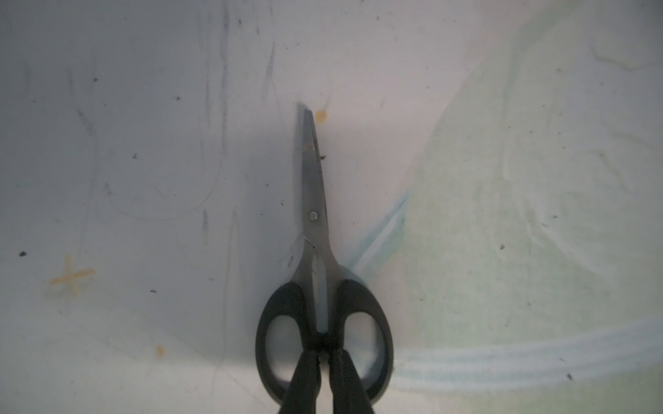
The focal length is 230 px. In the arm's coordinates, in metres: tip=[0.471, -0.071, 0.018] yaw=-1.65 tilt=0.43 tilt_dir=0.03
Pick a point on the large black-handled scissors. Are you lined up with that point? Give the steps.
Large black-handled scissors: at (351, 299)
Where the gripper would land: (325, 344)
Error right in the picture ≈ 0.011 m
Error up in the picture ≈ 0.019 m
Picture right, in the arm's axes = (cos(yaw), sin(yaw)) = (cos(-1.65), sin(-1.65)) = (-0.079, -0.997)
Picture up, in the arm's axes = (-sin(yaw), cos(yaw)) = (0.997, -0.079)
Move = error right × picture right + error up × picture up = 0.011 × (-0.079, -0.997) + 0.019 × (0.997, -0.079) = (0.018, -0.012) m
Target = tip + move = (0.471, -0.071) + (0.018, -0.012) = (0.489, -0.083) m
Length of the move = √(0.018² + (-0.012)²) = 0.022 m
Lined up (within 0.02 m)? 0.022 ≥ 0.02, so no
